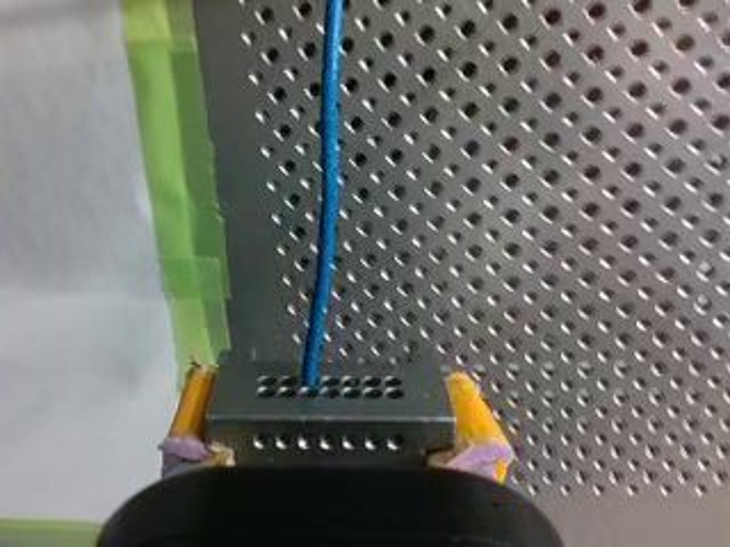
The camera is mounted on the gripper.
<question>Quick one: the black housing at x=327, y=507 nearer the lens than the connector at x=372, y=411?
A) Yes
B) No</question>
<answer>A)</answer>
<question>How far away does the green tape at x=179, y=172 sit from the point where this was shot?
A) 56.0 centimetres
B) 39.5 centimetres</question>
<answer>B)</answer>
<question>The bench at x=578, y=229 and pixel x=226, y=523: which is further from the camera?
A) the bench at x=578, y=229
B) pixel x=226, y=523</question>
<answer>A)</answer>
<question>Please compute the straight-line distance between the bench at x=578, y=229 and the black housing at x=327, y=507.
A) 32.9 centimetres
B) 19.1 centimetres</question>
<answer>A)</answer>
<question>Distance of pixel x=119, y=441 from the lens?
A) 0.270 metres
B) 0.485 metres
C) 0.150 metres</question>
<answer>B)</answer>
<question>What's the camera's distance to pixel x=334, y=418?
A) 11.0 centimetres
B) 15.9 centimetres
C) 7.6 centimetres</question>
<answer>A)</answer>
